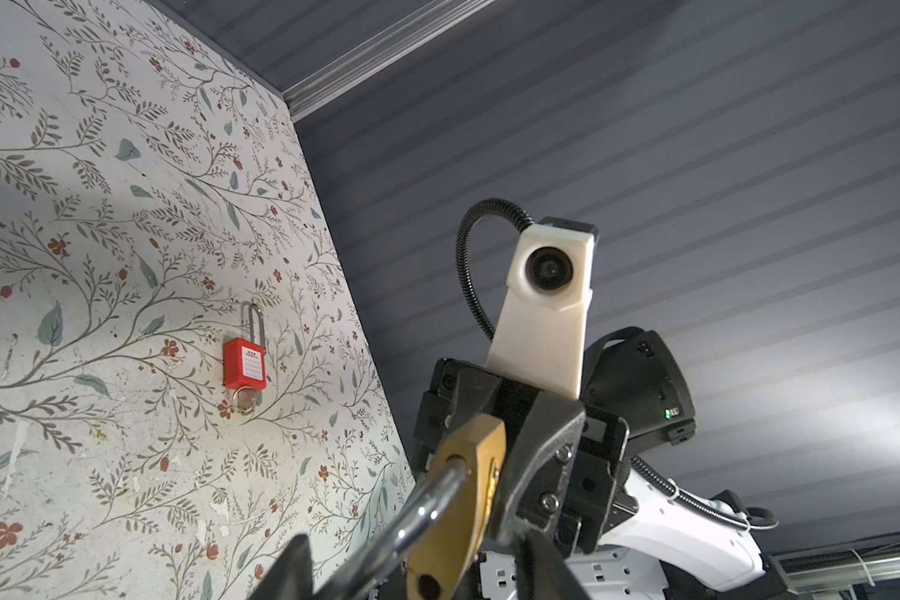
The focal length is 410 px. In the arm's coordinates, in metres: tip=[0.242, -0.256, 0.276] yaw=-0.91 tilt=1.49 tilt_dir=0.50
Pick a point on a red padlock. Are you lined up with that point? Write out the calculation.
Red padlock: pixel (242, 354)
Where the gripper would land if it went straight down: (411, 557)
Offset right in the picture ~ 0.081 m (measured in the arm's xy plane; from this camera angle, the point appears left of the landing spot)
Offset up in the picture ~ 0.270 m
Picture right, in the arm's axes = (cos(yaw), sin(yaw)) = (cos(-0.91), sin(-0.91)) = (0.614, -0.790)
Picture up, in the arm's axes = (-sin(yaw), cos(yaw)) = (0.790, 0.614)
Move = offset right * picture right + offset up * picture up = 0.081 * (0.614, -0.790) + 0.270 * (0.790, 0.614) = (0.263, 0.102) m
Target = tip + move = (0.242, -0.256) + (0.263, 0.102) = (0.505, -0.154) m
Distance to move = sqrt(0.263**2 + 0.102**2) = 0.282 m
Lined up (within 0.02 m)? 0.282 >= 0.02, so no
